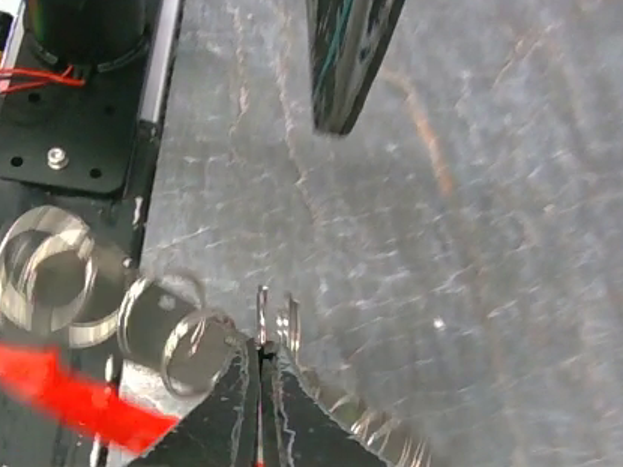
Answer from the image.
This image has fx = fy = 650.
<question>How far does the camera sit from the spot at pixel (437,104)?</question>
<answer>41.1 cm</answer>
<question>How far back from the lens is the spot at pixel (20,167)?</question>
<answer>32.6 cm</answer>
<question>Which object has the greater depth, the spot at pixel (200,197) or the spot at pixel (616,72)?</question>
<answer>The spot at pixel (616,72)</answer>
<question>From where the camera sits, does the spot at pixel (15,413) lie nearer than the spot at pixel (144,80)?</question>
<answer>Yes</answer>
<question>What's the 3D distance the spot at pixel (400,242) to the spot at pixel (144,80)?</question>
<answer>17.0 cm</answer>
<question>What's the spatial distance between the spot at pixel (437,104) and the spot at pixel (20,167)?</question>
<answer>24.5 cm</answer>
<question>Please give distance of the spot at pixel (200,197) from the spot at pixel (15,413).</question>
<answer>14.3 cm</answer>
